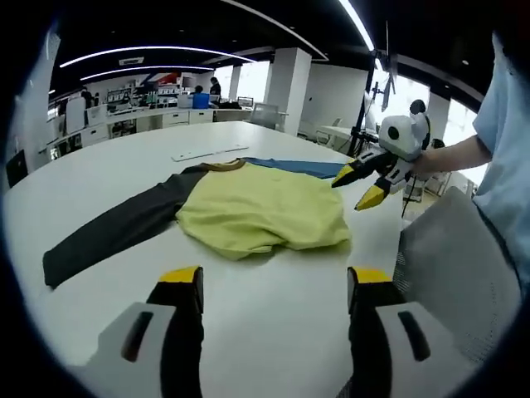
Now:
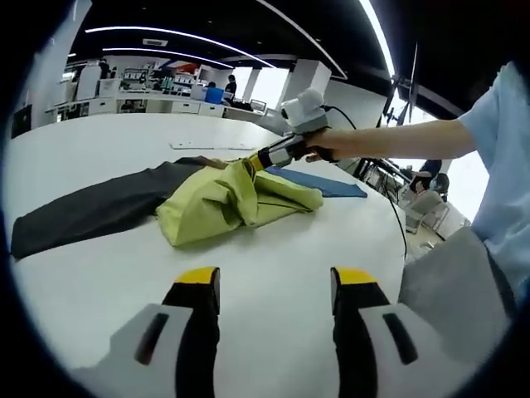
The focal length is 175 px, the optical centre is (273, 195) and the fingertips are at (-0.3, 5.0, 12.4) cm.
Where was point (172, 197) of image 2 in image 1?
[186, 202]
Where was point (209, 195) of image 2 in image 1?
[218, 196]
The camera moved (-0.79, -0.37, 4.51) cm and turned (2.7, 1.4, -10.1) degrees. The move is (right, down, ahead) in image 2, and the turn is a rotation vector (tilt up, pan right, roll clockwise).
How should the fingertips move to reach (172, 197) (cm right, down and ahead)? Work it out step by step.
Match in image 1: (186, 202)
Lens distortion: too large to triangulate
Estimated depth: about 23.1 cm
Right of the camera: about -15.2 cm
Down from the camera: about 0.3 cm
From the fingertips = (right, down, depth) - fingertips = (-15.2, 0.3, 23.1) - (-0.3, 5.0, 12.4) = (-14.9, -4.7, 10.7) cm
Between the fingers? no
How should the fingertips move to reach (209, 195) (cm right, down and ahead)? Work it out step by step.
Match in image 1: (218, 196)
Lens distortion: small
Without the rotation = (218, 196) rotated by (-2.7, -1.4, 10.1) degrees = (213, 194)
Parallax in x = 213 - 209 = 4 px, too small to triangulate
Estimated depth: about 18.1 cm
Right of the camera: about -6.9 cm
Down from the camera: about 0.0 cm
From the fingertips = (right, down, depth) - fingertips = (-6.9, 0.0, 18.1) - (-0.3, 5.0, 12.4) = (-6.6, -5.0, 5.7) cm
Between the fingers? no
